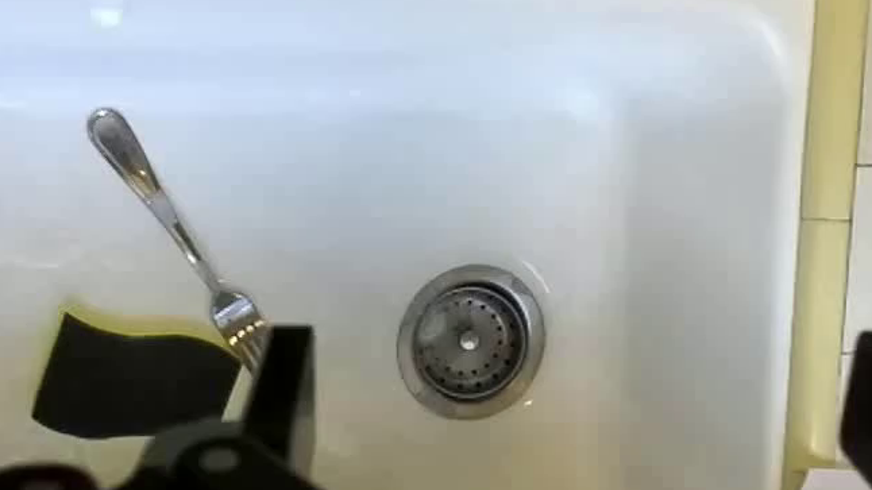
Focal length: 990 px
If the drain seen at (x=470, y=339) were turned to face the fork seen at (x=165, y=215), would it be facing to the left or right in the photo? left
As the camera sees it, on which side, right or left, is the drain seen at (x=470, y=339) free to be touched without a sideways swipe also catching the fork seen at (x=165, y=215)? right
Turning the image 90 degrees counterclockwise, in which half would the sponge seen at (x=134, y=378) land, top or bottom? bottom
